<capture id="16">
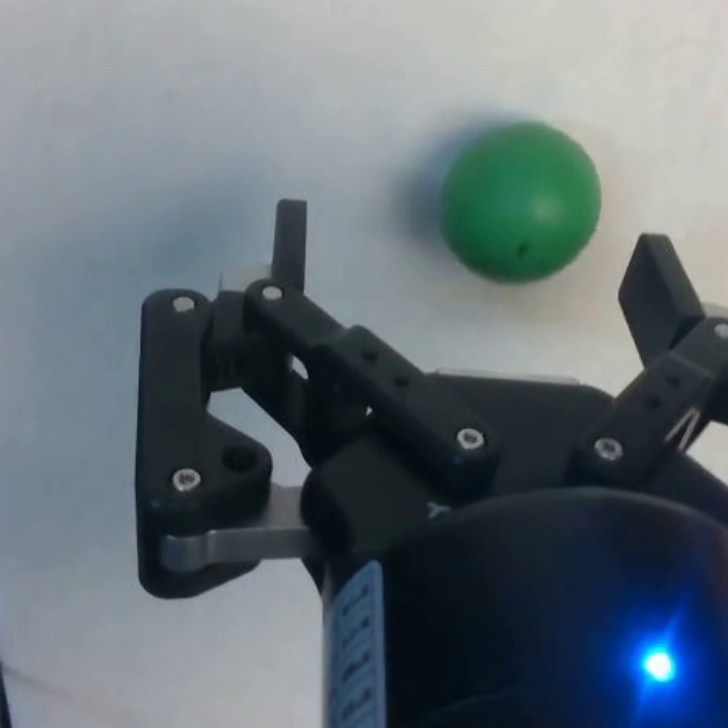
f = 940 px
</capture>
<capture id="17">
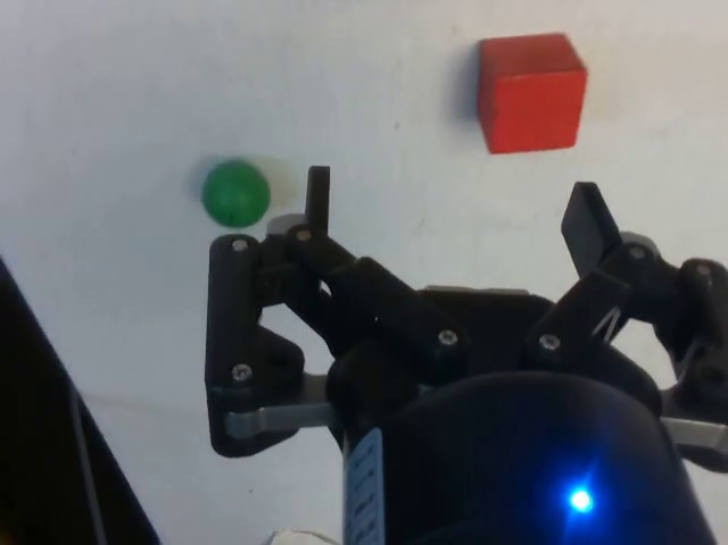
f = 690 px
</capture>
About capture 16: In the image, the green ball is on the right.
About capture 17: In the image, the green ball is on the left.
